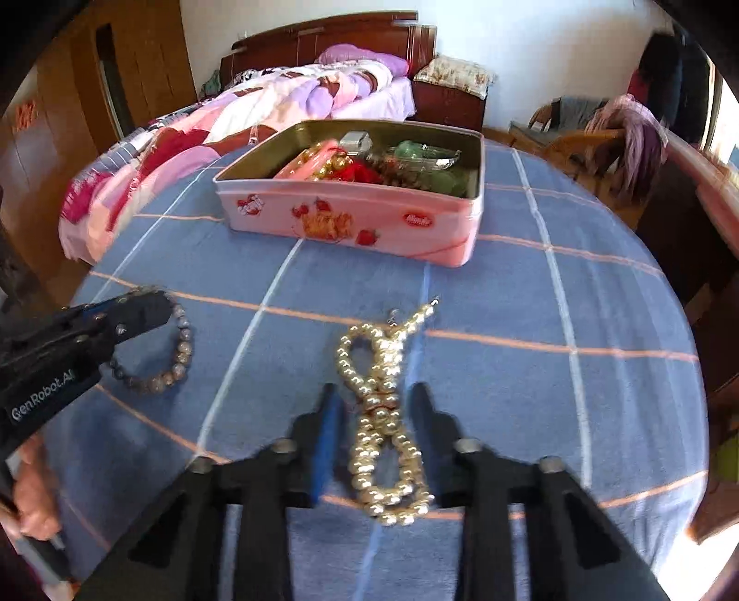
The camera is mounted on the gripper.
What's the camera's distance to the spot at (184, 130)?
Roughly 60.5 centimetres
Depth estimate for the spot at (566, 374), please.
Roughly 12.2 centimetres
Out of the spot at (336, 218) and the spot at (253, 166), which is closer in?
The spot at (336, 218)
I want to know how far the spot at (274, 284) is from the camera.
Roughly 17.0 centimetres
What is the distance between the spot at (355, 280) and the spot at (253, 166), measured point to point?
Roughly 16.0 centimetres
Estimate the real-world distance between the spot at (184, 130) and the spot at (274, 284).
Roughly 89.8 centimetres
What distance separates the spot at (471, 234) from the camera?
Roughly 15.6 centimetres
